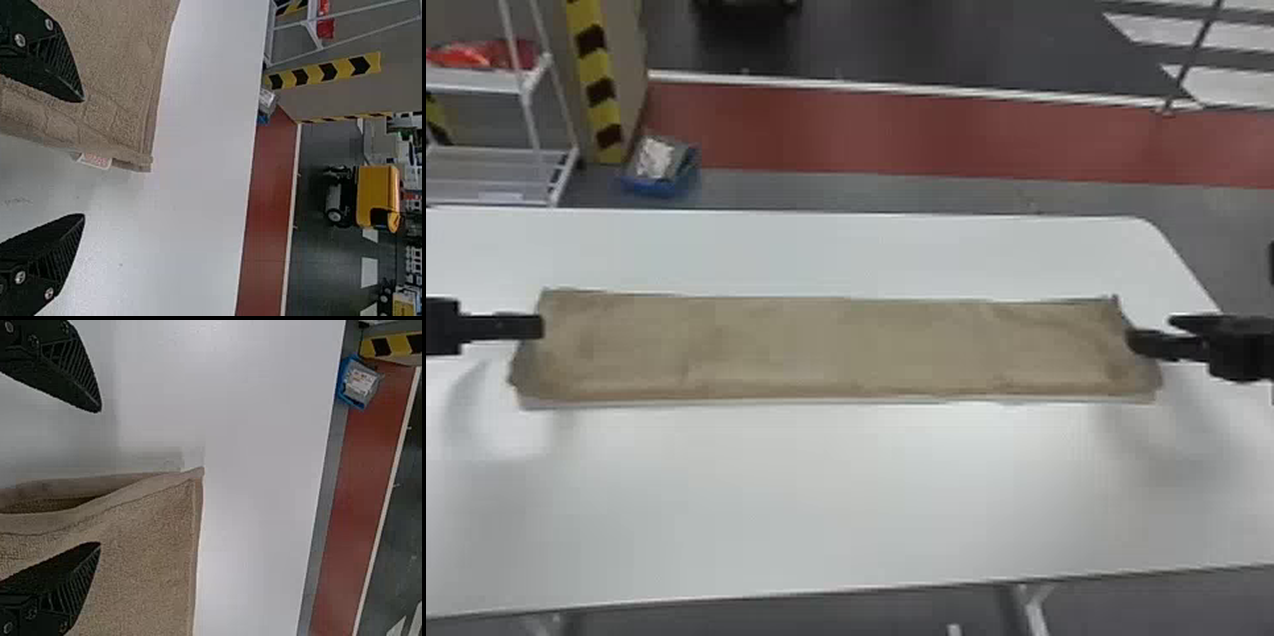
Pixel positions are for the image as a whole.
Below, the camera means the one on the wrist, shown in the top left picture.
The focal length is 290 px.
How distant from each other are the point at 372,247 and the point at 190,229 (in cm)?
733.3

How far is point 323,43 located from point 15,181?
2.217 metres

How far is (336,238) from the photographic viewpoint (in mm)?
4243

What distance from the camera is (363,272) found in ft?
18.599

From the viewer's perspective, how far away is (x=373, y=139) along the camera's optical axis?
19.572ft

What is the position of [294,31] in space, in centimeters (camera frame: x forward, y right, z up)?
(218.9, 62.4, 95.7)

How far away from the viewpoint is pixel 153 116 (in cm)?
27.8

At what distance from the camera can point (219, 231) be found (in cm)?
38.5

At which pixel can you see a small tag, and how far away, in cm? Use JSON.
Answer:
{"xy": [96, 161], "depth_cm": 22.6}

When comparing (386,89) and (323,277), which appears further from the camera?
(323,277)

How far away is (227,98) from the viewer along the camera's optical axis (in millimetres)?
408

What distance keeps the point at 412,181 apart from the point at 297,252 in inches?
387.33

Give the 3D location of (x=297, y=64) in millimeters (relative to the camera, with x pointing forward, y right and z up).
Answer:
(2145, 629, 683)

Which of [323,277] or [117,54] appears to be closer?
[117,54]

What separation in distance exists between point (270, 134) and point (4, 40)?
2.489 m

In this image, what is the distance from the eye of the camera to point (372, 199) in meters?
3.473

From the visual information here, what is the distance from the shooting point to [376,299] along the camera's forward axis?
6792mm

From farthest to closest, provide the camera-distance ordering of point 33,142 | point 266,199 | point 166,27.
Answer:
point 266,199, point 166,27, point 33,142
